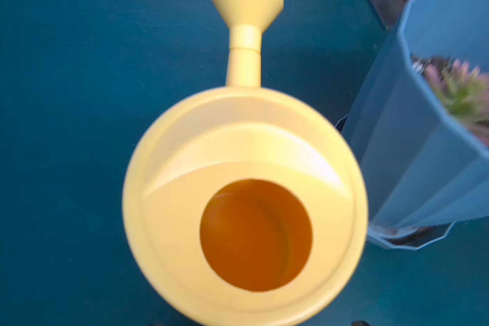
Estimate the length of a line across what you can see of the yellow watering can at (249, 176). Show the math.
Actual span ≈ 8.5 cm
Edge pixels: (125, 229), (341, 138)
Span in the image = √((341 - 125)² + (229 - 138)²) = 234 px
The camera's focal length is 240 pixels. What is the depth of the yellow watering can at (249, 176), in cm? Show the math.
Depth = focal length · actual span / span in the image = 240 · 8.5 / 234 = 8.7 cm
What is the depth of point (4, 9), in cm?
25.0
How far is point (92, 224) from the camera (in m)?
0.190
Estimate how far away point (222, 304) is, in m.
0.078
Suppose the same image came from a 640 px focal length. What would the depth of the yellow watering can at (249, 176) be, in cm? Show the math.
Depth = focal length · actual span / span in the image = 640 · 8.5 / 234 = 23.2 cm
